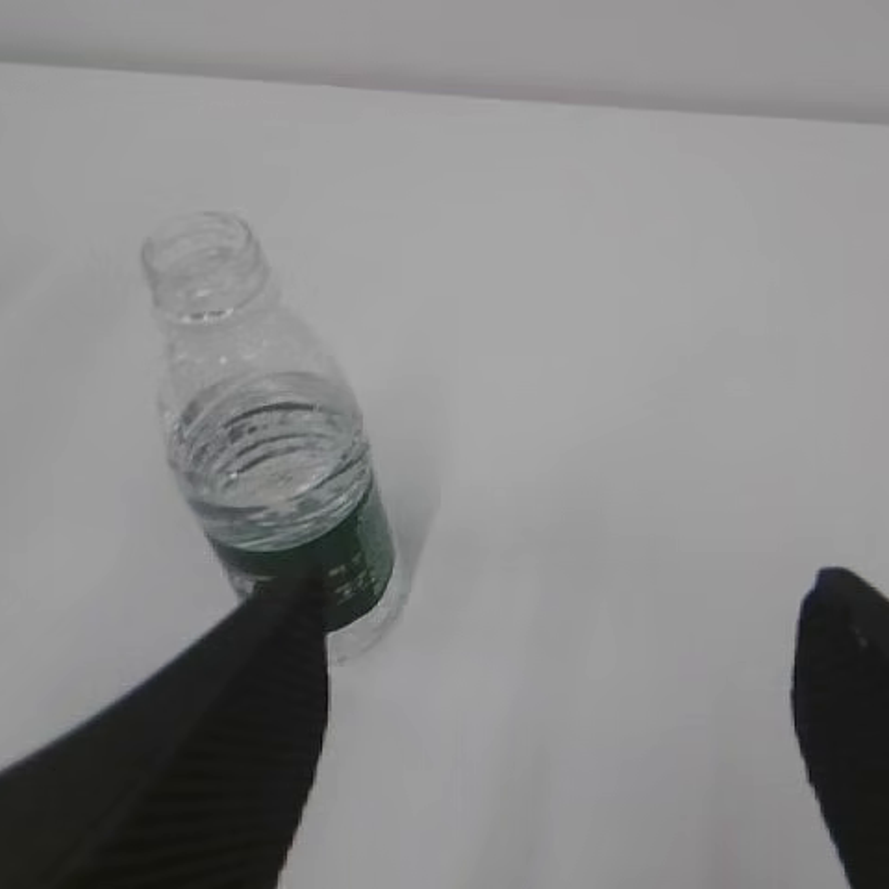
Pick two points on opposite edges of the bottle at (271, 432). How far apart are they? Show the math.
Real size ≈ 5.7 cm
Edge pixels: (175, 476), (354, 396)
Apparent size = √((354 - 175)² + (476 - 396)²) = 196 px
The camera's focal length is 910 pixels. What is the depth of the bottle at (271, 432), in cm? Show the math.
Distance = focal length · real size / apparent size = 910 · 5.7 / 196 = 26.5 cm
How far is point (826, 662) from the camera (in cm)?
10.7
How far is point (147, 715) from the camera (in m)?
0.082
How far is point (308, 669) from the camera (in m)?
0.110
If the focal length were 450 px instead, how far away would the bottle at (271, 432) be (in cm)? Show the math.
Distance = focal length · real size / apparent size = 450 · 5.7 / 196 = 13.1 cm
